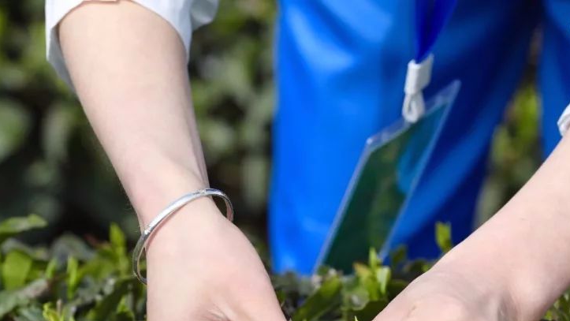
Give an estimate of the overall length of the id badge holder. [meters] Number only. 0.15
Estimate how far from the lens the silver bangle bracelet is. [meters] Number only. 0.74
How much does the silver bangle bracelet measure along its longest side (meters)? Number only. 0.06
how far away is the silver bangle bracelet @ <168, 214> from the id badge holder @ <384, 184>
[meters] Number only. 0.26
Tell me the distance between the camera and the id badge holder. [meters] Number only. 0.98
